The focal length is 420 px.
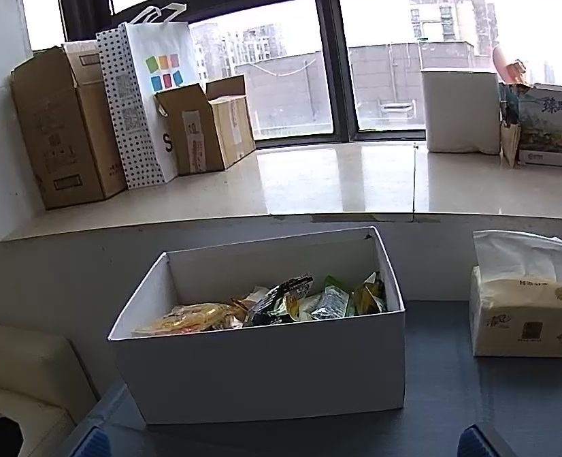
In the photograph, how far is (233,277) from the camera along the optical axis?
0.567 m

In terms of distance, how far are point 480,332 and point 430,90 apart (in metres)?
0.565

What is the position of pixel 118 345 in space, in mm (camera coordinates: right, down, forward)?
(-159, 110, 375)

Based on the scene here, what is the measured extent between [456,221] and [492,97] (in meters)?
0.412

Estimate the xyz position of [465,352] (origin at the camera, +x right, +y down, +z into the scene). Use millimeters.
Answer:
(221, 141, 450)

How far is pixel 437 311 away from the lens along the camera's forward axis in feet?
1.774

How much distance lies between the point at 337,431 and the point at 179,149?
772mm

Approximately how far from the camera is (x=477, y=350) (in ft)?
1.415

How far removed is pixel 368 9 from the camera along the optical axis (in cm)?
96.3

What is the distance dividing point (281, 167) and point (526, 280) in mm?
578

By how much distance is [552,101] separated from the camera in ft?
2.165

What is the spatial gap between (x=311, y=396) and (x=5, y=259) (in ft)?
2.767

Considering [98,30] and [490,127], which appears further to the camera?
[98,30]

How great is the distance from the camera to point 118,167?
3.128 ft

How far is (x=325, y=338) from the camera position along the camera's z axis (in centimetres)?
35.9

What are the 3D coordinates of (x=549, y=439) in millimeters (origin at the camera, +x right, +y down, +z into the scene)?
(261, 188, 302)

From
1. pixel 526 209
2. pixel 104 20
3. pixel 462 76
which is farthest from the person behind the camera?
pixel 104 20

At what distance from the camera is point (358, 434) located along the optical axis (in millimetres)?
365

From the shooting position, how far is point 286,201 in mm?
658

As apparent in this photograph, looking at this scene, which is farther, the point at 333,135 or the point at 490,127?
the point at 333,135

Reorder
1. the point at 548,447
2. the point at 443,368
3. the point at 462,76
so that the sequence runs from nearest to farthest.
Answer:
1. the point at 548,447
2. the point at 443,368
3. the point at 462,76

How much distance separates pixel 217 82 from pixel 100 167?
41.0 cm

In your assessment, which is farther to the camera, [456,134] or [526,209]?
[456,134]
